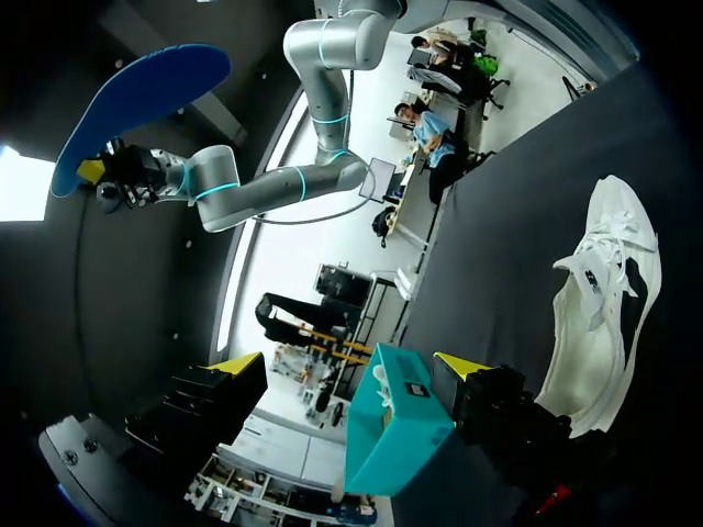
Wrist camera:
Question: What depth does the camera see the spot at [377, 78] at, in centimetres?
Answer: 294.6

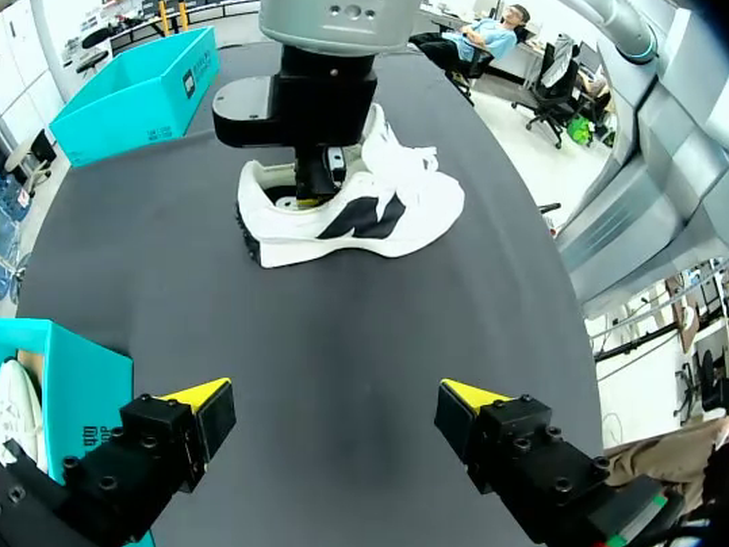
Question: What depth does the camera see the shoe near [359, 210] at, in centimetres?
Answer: 29.2

